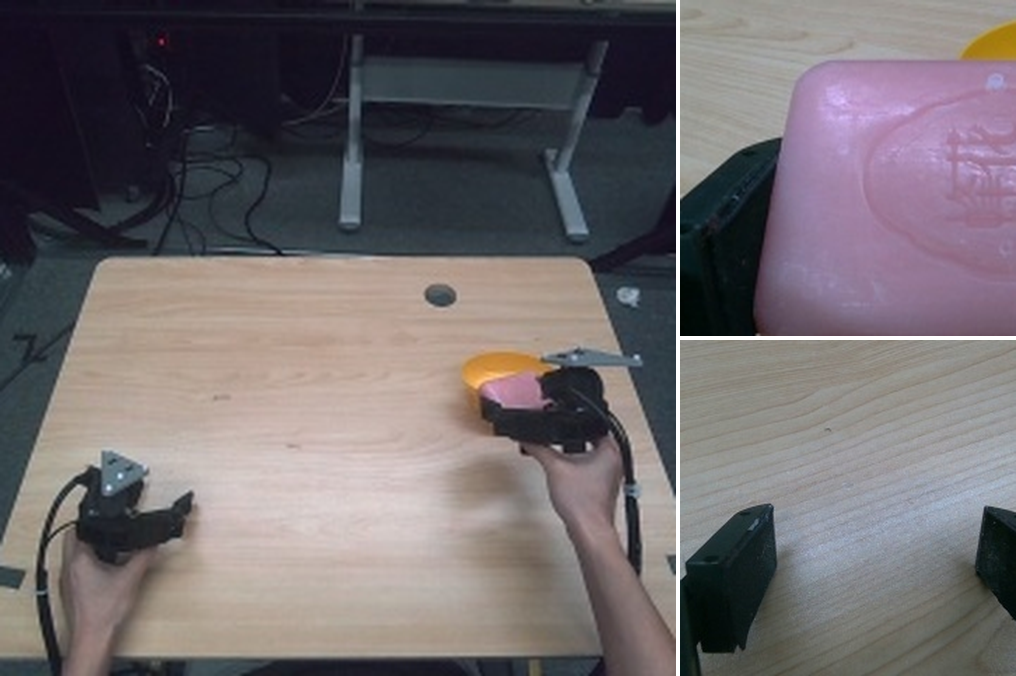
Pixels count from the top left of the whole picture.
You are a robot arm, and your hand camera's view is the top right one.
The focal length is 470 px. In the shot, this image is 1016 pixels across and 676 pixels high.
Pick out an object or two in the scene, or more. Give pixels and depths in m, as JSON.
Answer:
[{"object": "pink soap bar", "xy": [1002, 211], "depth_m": 0.067}]

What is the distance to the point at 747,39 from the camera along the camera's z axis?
12.02 inches

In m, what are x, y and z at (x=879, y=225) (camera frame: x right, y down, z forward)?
(0.005, 0.009, 0.071)

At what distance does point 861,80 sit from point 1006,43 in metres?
0.118

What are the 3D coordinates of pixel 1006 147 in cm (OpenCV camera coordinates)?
(2.5, -0.3, 7.1)

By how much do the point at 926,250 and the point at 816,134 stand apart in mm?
27

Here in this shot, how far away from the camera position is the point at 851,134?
0.078 meters

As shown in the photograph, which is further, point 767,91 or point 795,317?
point 767,91

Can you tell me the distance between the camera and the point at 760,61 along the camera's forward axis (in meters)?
0.291

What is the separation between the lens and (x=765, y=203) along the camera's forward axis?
0.272 feet

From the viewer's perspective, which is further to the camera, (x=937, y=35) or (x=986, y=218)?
(x=937, y=35)

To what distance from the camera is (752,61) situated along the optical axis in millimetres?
294

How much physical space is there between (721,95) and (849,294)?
0.775ft

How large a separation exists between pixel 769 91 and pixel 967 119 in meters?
0.215

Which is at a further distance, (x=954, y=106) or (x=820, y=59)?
(x=820, y=59)

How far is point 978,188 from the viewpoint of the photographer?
0.227ft

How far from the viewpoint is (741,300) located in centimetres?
7.7

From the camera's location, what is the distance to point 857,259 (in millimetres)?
70
